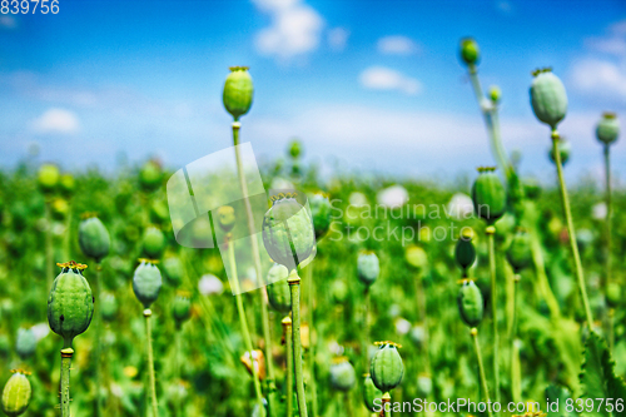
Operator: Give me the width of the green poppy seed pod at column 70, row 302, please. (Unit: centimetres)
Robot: 3.1 cm
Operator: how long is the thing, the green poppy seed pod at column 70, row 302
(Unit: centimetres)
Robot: 5.8 cm
